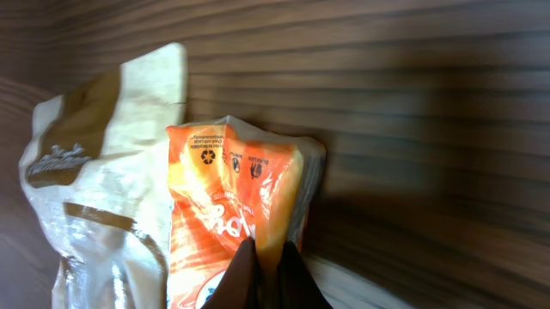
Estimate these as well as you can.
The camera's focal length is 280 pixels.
How far back from the lens is the Pantree pouch at (245, 170)? Round it.
Answer:
The Pantree pouch at (245, 170) sits about 3in away.
Verify: TCP axis passes within 2in of the Pantree pouch at (245, 170). (Y/N)
Answer:
Y.
